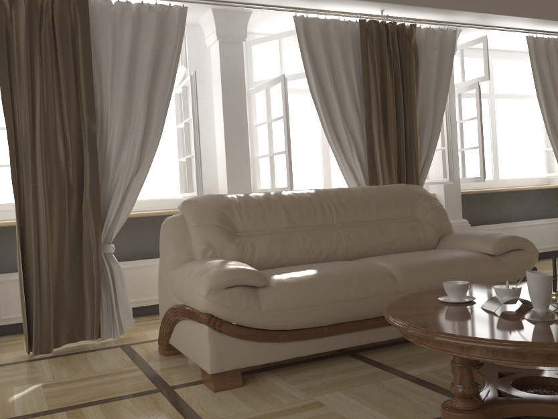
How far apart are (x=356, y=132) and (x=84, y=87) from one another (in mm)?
2053

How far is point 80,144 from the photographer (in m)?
3.76

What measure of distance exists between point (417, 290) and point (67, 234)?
212 cm

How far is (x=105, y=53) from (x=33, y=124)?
0.65 metres

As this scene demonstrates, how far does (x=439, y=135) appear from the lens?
5.46 metres

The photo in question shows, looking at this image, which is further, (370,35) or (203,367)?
(370,35)

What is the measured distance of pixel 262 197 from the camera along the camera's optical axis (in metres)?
3.58

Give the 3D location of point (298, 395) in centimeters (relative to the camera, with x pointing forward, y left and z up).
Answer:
(259, -8, -80)

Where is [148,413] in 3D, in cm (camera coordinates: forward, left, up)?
(248, 54, -85)

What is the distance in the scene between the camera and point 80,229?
3789 millimetres

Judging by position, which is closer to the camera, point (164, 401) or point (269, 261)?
point (164, 401)

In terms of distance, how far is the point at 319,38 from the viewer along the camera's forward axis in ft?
14.7

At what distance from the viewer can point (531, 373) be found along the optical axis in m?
2.44

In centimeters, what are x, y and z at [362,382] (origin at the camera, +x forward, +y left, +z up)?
(271, -38, -78)

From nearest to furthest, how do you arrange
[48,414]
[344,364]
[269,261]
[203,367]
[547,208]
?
[48,414], [203,367], [344,364], [269,261], [547,208]

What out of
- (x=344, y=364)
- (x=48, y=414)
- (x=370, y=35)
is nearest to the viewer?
(x=48, y=414)

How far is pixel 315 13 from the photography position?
14.7ft

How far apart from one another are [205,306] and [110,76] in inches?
74.4

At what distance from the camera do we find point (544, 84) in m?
5.56

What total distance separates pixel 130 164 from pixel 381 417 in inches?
93.1

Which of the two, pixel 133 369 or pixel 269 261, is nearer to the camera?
pixel 133 369

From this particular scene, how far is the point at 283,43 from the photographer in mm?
5292

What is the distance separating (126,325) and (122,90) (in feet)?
5.01
